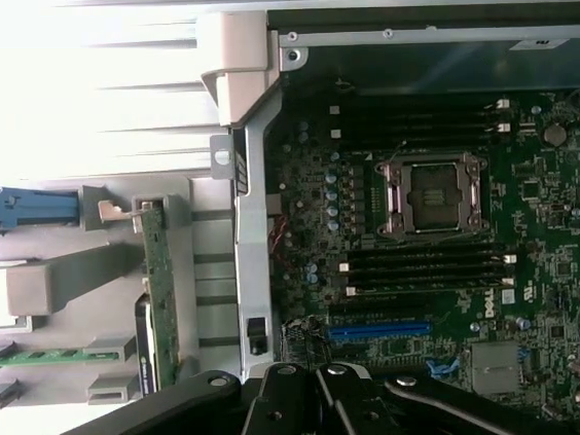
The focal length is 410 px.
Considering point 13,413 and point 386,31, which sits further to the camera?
point 13,413

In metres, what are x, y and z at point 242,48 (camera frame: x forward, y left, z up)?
(0.205, 0.024, 0.086)

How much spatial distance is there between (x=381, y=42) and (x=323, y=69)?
68mm

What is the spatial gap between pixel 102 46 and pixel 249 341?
0.311m

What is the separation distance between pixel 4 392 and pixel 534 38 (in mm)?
477

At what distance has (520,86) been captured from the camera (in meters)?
0.357

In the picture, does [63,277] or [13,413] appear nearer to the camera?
[63,277]

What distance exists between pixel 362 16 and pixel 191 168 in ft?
0.712

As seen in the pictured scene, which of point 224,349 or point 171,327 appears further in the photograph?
point 224,349

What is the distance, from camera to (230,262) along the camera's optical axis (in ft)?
1.240

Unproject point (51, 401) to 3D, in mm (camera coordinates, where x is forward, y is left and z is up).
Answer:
(370, 222, -172)

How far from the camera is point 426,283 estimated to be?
365 mm

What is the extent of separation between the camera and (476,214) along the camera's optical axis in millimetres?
362

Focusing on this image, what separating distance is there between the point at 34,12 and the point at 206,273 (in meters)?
0.287

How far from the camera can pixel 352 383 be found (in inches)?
4.00

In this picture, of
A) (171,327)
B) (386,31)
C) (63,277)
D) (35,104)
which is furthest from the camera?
(35,104)

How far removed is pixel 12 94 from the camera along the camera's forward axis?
36.6 centimetres

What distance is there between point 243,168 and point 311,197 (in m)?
0.141

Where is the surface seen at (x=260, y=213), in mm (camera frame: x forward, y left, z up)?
(222, 16, 2)

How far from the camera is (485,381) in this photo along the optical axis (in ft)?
1.204

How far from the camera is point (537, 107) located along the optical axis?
36.4cm

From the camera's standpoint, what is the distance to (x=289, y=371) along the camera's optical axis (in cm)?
10.7

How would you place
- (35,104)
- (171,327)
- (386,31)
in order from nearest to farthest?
(386,31), (171,327), (35,104)
